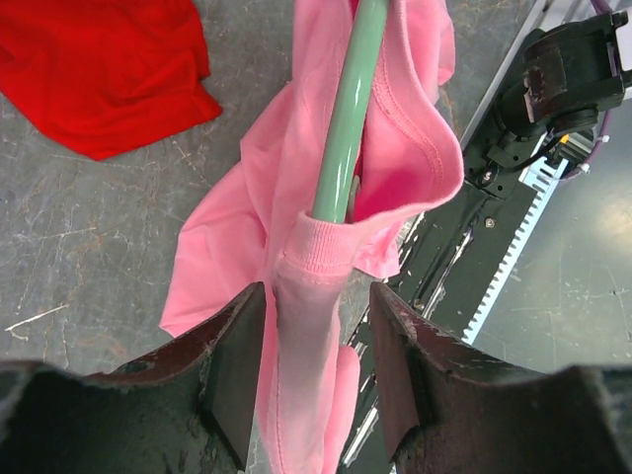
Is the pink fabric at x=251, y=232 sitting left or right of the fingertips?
left
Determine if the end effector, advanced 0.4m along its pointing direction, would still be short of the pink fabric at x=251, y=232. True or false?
False.
